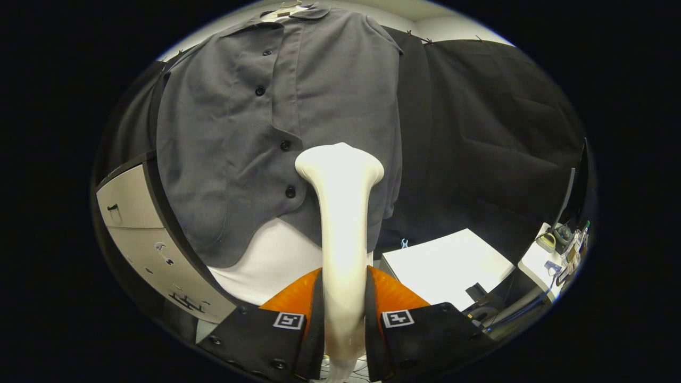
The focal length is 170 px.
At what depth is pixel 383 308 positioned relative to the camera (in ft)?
0.254

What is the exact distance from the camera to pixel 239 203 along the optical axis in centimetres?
21.3

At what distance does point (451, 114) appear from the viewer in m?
0.814

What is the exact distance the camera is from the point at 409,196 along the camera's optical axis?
1184 millimetres

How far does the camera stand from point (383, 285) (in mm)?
105

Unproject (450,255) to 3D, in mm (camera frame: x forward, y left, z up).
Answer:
(573, -427, -261)

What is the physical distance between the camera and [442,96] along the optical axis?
0.811 metres

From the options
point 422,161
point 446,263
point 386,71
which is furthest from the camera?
point 422,161

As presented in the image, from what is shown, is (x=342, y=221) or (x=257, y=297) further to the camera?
(x=257, y=297)

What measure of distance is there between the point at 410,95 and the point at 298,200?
42.39 inches

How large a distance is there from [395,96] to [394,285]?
0.260 metres

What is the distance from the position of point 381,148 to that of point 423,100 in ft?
3.311

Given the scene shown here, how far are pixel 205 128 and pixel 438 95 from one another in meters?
1.246

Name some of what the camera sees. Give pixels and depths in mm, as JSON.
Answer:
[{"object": "white tabletop", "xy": [452, 260], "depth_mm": 546}]

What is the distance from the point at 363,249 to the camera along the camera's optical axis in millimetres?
136

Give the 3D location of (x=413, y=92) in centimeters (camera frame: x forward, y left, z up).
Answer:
(84.2, -43.2, 77.0)

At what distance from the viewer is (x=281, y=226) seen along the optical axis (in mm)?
250
